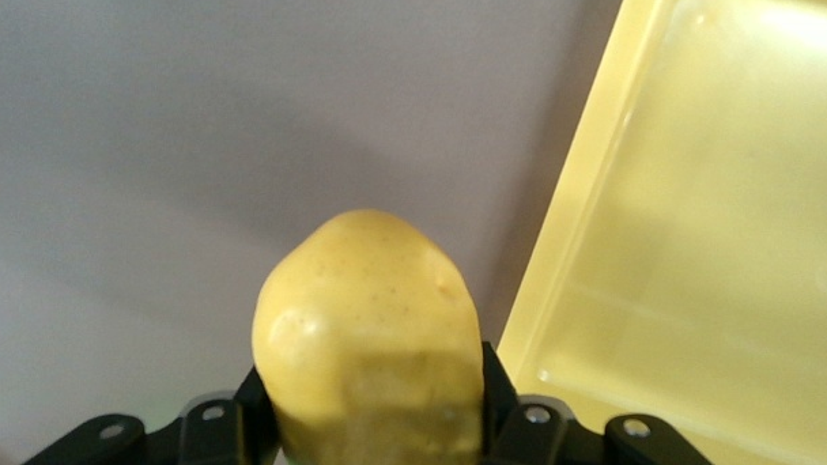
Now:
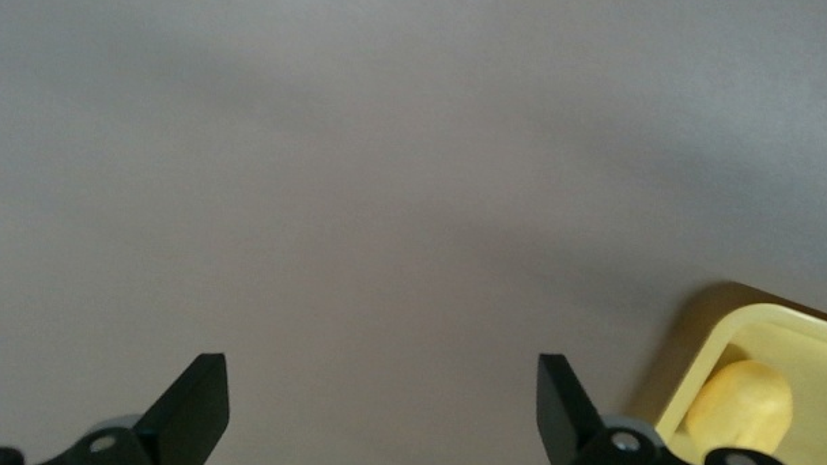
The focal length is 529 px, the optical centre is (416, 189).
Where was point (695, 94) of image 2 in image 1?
out of view
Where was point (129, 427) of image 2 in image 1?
on the gripper
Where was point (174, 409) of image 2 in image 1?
on the gripper
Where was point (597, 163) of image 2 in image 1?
out of view
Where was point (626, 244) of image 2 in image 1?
out of view
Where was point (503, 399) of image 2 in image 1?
[303, 194]
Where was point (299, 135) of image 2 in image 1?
out of view
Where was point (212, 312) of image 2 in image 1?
out of view
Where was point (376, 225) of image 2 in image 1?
out of view
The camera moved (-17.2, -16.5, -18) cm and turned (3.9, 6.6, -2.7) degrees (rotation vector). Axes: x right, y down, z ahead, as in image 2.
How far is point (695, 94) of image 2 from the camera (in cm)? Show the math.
In image 1: out of view, so can't triangulate
Estimated depth: about 36.9 cm
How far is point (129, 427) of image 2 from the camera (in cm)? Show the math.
In image 1: it moves with the camera, so can't triangulate
Estimated depth: about 11.7 cm
